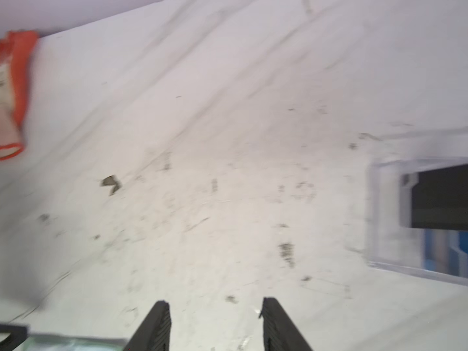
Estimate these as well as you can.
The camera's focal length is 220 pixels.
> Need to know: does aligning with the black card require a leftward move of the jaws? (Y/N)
N
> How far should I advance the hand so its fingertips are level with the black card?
about 4.0 inches
